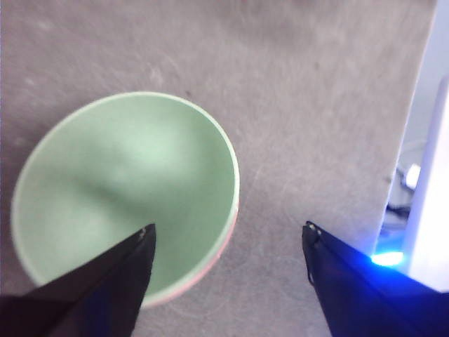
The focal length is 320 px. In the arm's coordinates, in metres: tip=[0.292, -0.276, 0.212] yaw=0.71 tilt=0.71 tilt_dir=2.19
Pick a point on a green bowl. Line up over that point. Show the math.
Green bowl: at (126, 193)
Going straight down, the gripper lands at: (216, 262)
Gap right in the image ≈ -0.083 m
Gap up in the image ≈ 0.058 m
Image right, in the arm's axes = (cos(yaw), sin(yaw)) = (cos(0.71), sin(0.71)) = (0.758, 0.652)
Image up, in the arm's axes = (-sin(yaw), cos(yaw)) = (-0.652, 0.758)
Move = gap right × image right + gap up × image up = -0.083 × (0.758, 0.652) + 0.058 × (-0.652, 0.758) = (-0.101, -0.010) m
Goal = tip + move = (0.292, -0.276) + (-0.101, -0.010) = (0.191, -0.286) m
Length of the move = √((-0.101)² + (-0.010)²) = 0.101 m
Lined up to begin with (within 0.02 m)? 0.101 ≥ 0.02, so no
